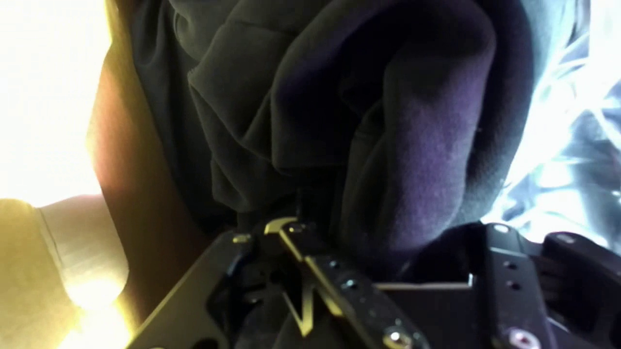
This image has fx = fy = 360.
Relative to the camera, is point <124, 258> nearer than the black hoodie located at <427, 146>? No
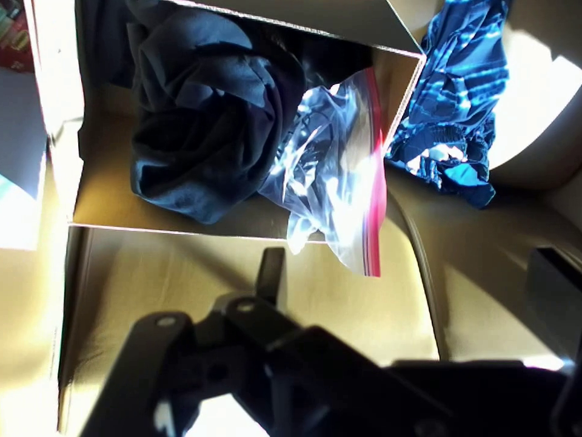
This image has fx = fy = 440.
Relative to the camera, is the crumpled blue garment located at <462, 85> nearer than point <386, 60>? No
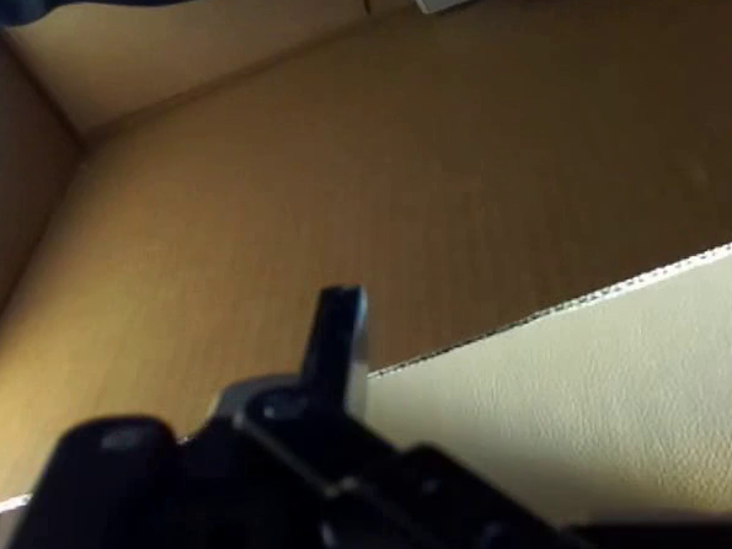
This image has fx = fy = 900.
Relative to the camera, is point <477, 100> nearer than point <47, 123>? Yes
